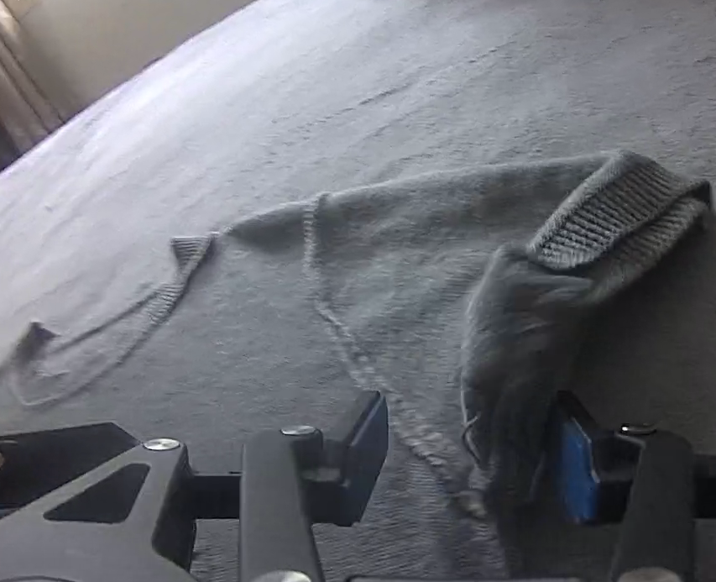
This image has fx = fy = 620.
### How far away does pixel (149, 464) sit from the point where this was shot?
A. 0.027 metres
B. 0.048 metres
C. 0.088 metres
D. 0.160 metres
C

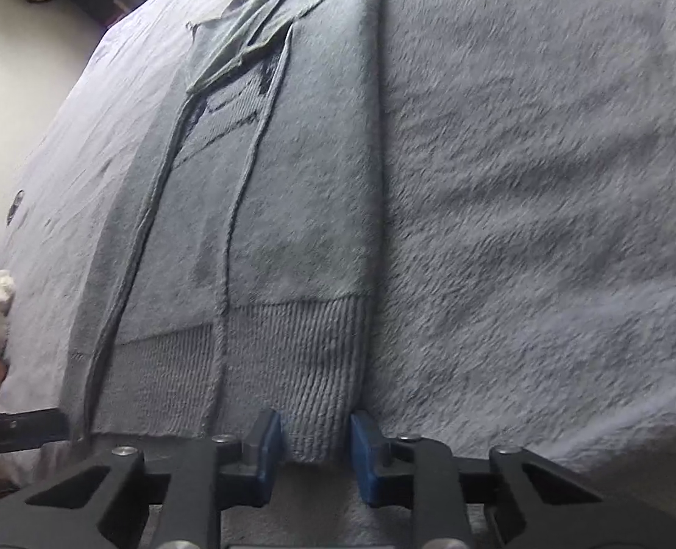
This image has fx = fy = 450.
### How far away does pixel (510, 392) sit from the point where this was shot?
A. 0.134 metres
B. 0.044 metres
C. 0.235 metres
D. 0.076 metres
A

